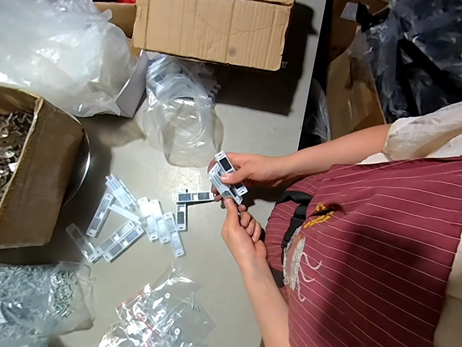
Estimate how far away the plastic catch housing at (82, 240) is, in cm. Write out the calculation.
Opposite edges: (70, 224), (96, 261)
Real span ≈ 9.8 cm
Apparent span = √((96 − 70)² + (261 − 224)²) = 45 px
Focal length ≈ 230 px
Distance = focal length × real span / apparent span = 230 × 9.8 / 45 = 50.1 cm
